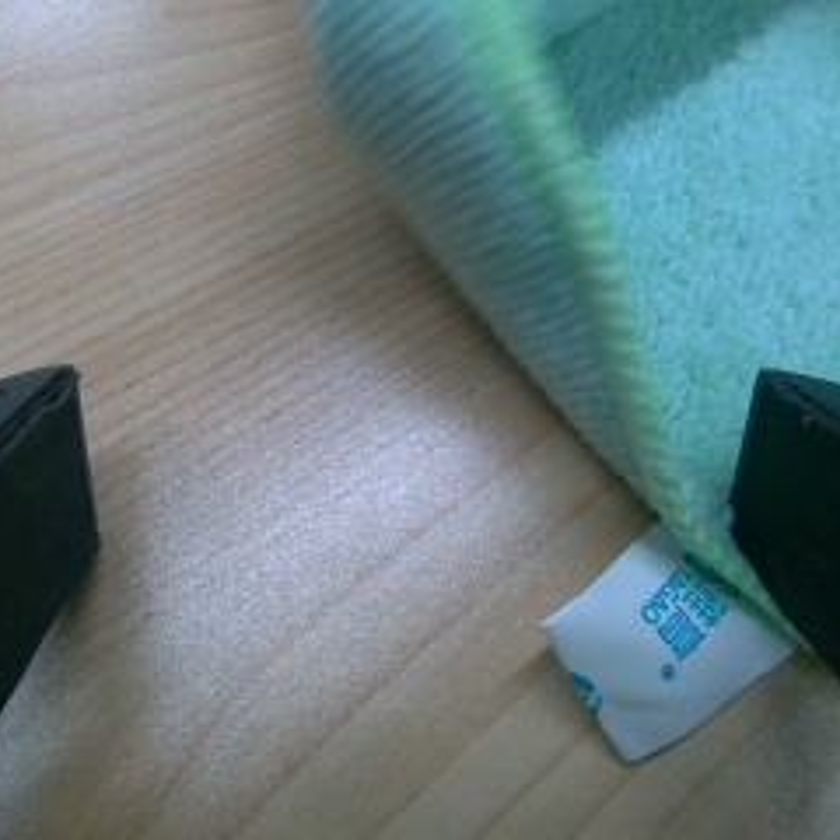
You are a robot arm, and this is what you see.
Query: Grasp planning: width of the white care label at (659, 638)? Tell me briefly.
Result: Looks like 2.1 centimetres.
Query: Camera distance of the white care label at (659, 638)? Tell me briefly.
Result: About 9.2 centimetres from the camera.
